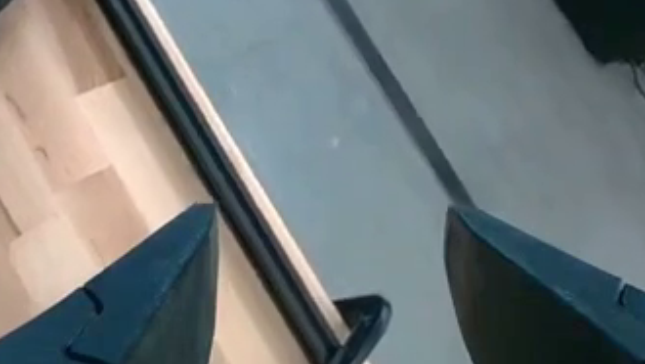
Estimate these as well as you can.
Query: How far does pixel x=524, y=353 lie from the point of view of this shot, in metres?
Result: Pixel x=524, y=353 sits about 0.08 m away.
Query: How far does pixel x=172, y=165 lie from the point of view of this shot, in metres?
Result: Pixel x=172, y=165 sits about 0.46 m away.
Query: How far does pixel x=524, y=87 lie from the point of view of this shot, in metres?
Result: Pixel x=524, y=87 sits about 2.20 m away.
Query: How far does pixel x=548, y=2 lie from the point of view of this shot, in metres?
Result: Pixel x=548, y=2 sits about 2.45 m away.
